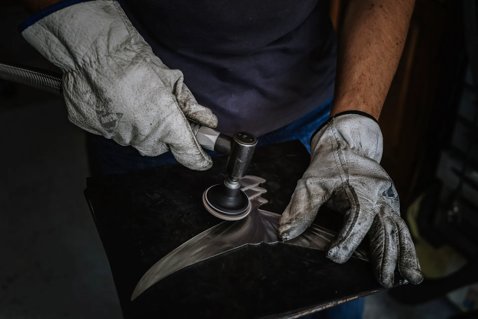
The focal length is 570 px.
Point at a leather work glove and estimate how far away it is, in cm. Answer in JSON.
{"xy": [354, 198], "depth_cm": 82.6}
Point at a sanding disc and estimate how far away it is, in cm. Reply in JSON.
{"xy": [222, 214], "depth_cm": 84.3}
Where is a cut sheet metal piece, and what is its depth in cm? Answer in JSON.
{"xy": [234, 238], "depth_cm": 82.2}
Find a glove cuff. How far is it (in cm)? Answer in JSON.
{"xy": [339, 115], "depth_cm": 96.0}
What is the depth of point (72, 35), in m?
0.817
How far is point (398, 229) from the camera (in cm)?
82.1
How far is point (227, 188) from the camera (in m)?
0.852
